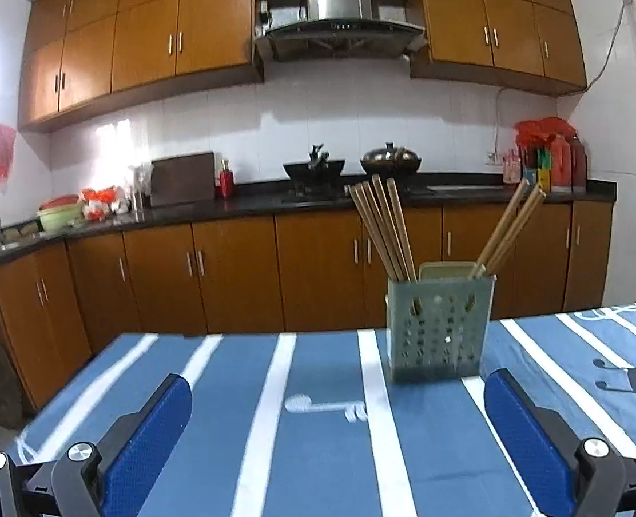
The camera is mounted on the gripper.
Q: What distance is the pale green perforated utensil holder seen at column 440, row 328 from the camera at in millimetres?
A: 408 mm
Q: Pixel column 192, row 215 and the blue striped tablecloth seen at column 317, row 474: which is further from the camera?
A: Pixel column 192, row 215
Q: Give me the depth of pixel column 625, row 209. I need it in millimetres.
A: 1426 mm
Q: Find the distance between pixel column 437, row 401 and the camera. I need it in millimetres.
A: 383 mm
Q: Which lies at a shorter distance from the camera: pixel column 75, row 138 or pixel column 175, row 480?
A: Pixel column 175, row 480
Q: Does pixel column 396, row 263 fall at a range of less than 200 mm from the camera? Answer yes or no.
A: No
